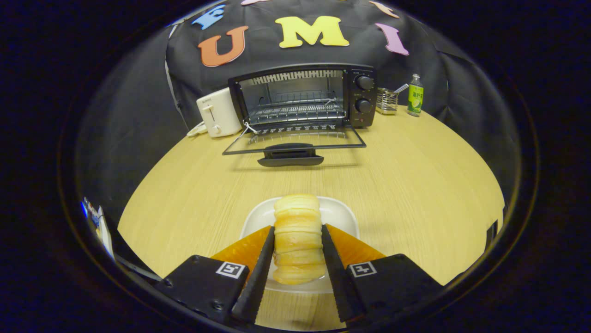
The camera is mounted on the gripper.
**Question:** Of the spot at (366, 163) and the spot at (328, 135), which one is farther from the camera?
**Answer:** spot at (328, 135)

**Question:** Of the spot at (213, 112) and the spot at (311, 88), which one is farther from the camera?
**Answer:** spot at (311, 88)

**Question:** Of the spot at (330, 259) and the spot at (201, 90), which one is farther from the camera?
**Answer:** spot at (201, 90)

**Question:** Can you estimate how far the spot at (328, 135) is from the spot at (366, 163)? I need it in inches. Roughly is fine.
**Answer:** 5

